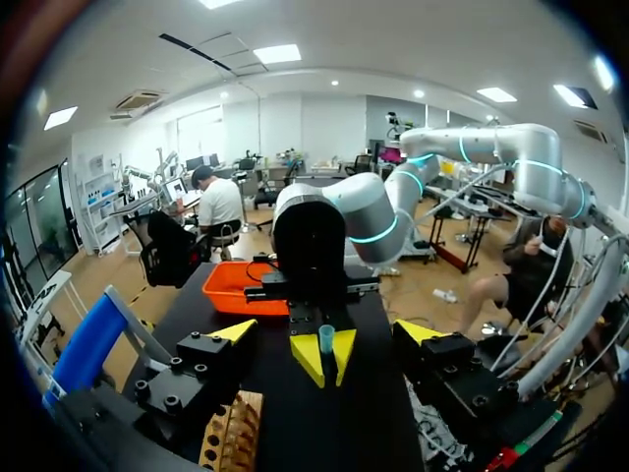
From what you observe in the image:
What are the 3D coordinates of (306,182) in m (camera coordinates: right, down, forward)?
(-0.202, -0.687, 2.173)

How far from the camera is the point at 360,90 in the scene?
3.74 meters

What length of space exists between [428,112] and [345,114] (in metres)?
2.33

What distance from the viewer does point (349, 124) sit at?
440.7 centimetres

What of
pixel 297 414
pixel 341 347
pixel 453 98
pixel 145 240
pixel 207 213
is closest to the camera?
pixel 341 347

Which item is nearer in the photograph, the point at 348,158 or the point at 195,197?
the point at 195,197

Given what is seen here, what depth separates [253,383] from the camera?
0.36 metres

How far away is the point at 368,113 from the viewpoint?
4.32m

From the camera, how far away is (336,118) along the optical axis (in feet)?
14.15

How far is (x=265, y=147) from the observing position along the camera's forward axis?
451.9cm

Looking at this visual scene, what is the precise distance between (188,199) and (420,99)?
5137mm

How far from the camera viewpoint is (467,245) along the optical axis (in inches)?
102.43

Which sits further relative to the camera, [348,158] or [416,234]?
[348,158]

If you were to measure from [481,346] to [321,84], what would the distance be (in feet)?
15.40

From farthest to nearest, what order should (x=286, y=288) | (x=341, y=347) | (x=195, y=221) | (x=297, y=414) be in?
(x=195, y=221)
(x=297, y=414)
(x=286, y=288)
(x=341, y=347)

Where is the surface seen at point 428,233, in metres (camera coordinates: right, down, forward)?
(1.551, -0.191, 2.877)

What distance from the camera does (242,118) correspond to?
13.610ft

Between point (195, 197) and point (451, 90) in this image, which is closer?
point (195, 197)

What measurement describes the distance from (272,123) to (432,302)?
191.90 inches

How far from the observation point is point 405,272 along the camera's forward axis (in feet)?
6.64

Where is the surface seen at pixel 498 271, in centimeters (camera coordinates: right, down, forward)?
(220.0, 32.5, 195.3)

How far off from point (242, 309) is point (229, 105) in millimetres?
5458

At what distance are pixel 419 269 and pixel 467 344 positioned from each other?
7.257 ft
